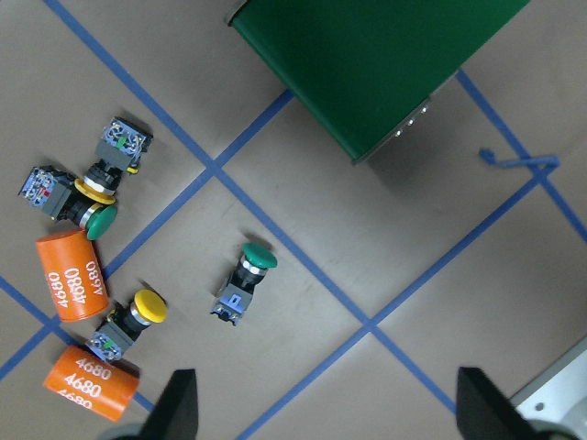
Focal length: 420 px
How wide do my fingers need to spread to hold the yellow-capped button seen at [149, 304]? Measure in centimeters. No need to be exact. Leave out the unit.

4

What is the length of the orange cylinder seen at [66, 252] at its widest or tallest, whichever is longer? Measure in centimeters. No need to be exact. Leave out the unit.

8

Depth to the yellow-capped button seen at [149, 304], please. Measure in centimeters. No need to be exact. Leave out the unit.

42

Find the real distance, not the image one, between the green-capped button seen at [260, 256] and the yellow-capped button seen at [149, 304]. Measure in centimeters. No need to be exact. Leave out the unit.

12

